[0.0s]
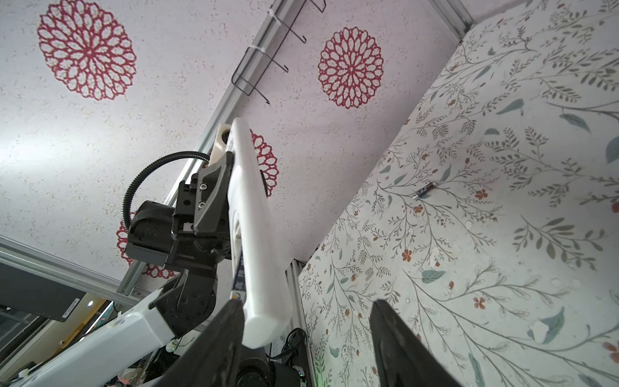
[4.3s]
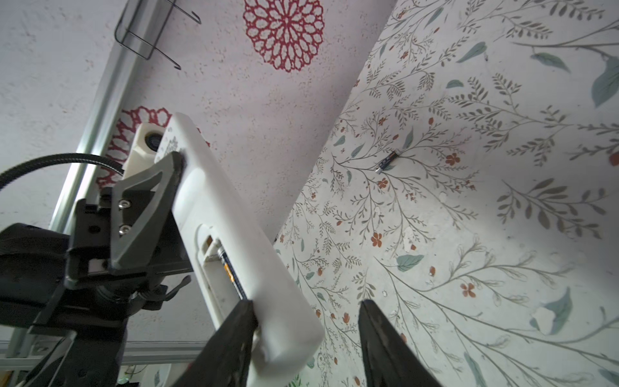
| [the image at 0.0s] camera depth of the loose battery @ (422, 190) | 35.9 centimetres |
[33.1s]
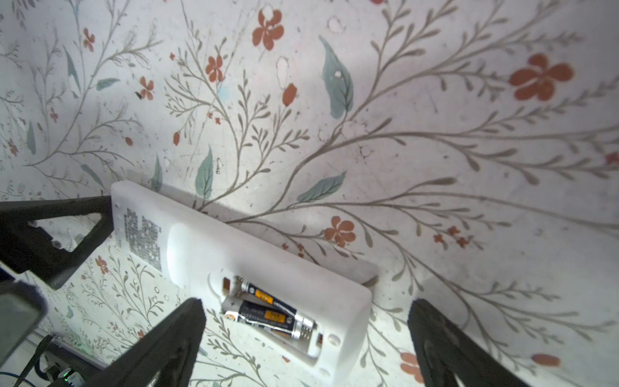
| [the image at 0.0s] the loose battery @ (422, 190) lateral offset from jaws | Right: 19.6 centimetres |
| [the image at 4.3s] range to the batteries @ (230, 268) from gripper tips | 4.3 centimetres |
